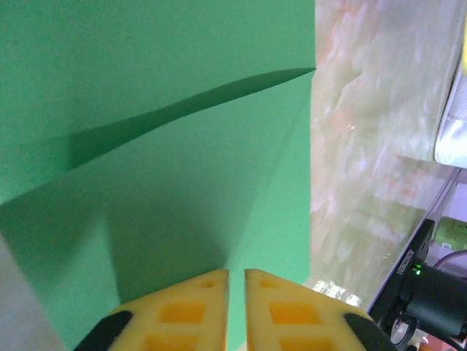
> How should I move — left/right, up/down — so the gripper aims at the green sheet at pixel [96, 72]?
Along its own axes, the gripper should go toward the green sheet at pixel [96, 72] by 1.1 inches to the left and 2.5 inches up.
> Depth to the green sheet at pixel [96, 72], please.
The z-distance from the camera to the green sheet at pixel [96, 72] is 2.1 inches.
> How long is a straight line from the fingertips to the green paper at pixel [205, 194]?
The green paper at pixel [205, 194] is located 1.2 inches from the end effector's fingertips.
